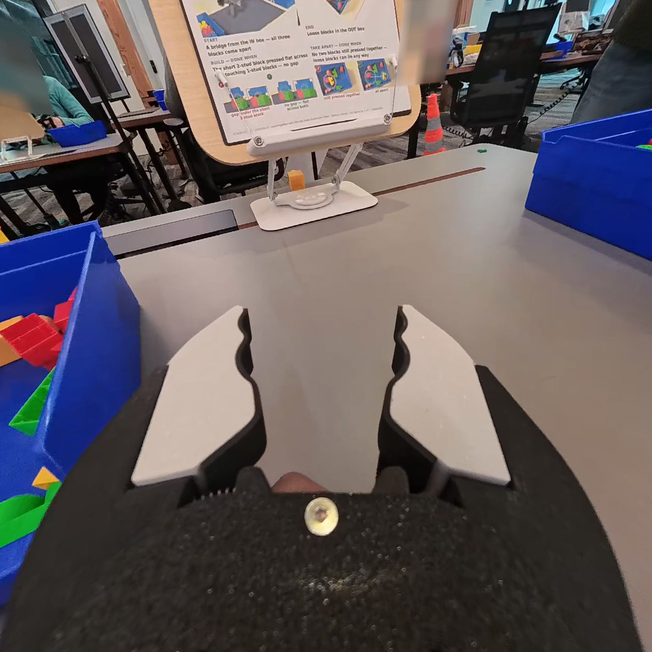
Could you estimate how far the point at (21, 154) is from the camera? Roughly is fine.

1.74 m.

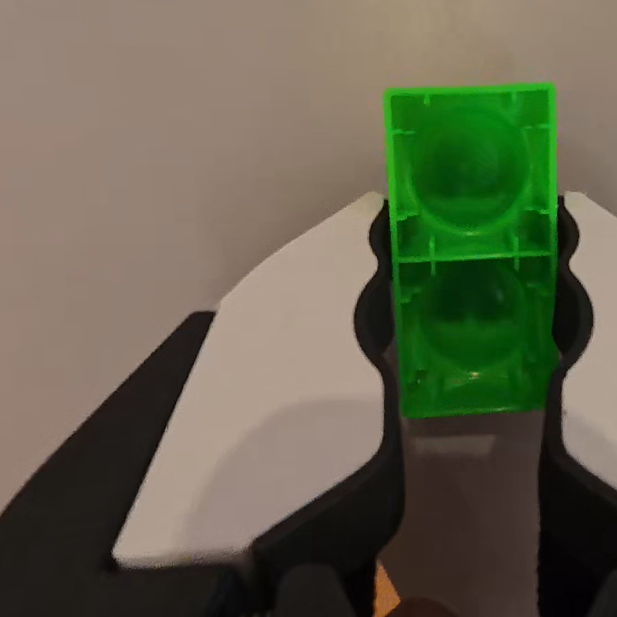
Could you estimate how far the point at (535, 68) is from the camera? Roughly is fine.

0.15 m.

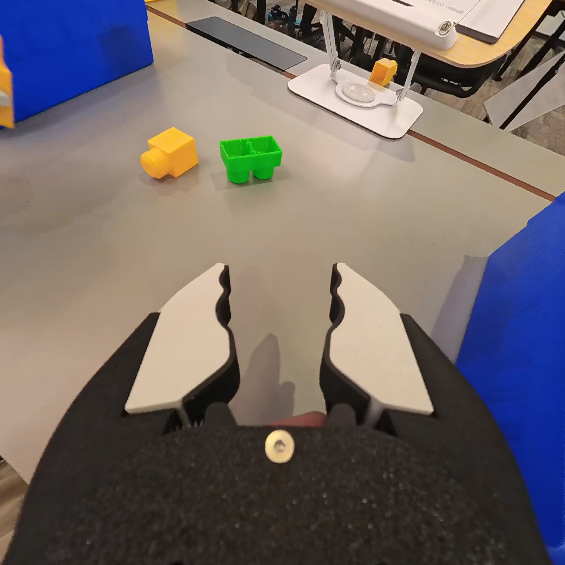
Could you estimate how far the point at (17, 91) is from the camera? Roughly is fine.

0.27 m.

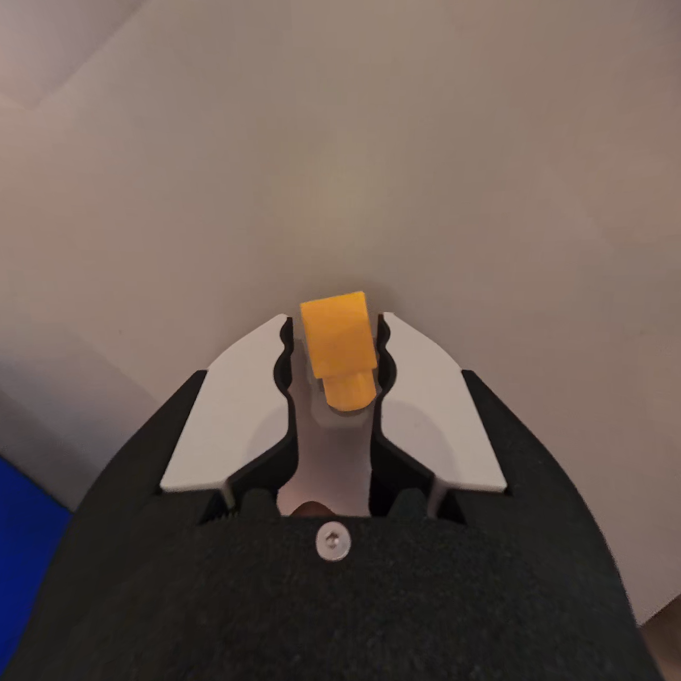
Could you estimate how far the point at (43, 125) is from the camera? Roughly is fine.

0.16 m.

